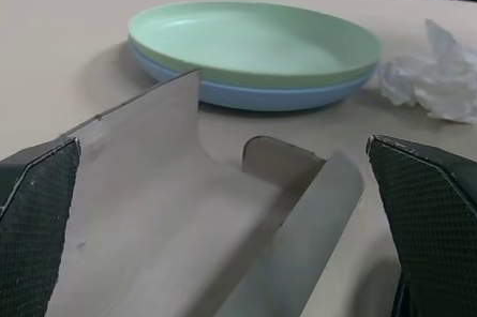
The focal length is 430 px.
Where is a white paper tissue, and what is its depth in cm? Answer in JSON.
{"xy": [460, 85], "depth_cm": 25.6}
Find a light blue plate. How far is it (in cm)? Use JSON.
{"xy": [248, 99], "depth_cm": 25.8}
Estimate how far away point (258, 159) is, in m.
0.214
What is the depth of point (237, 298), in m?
0.113
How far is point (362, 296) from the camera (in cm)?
16.1
